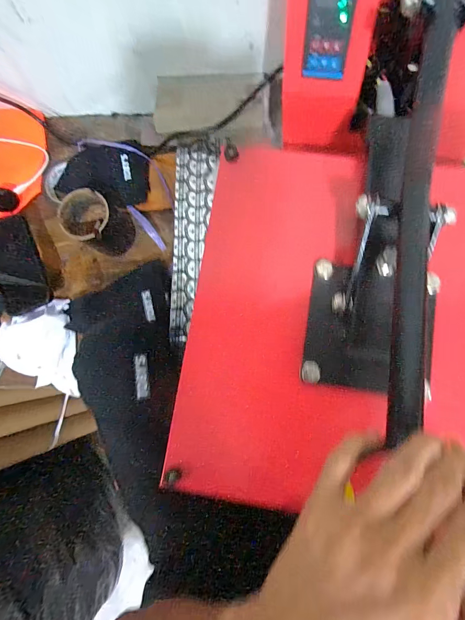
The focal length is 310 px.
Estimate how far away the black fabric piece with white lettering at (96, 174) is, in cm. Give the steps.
Edge pixels: (60, 175), (149, 188)
Actual size: about 16.9 cm
Apparent size = sqrt((149 - 60)^2 + (188 - 175)^2) = 90 px
Distance = focal length * actual size / apparent size = 310 * 16.9 / 90 = 58.2 cm
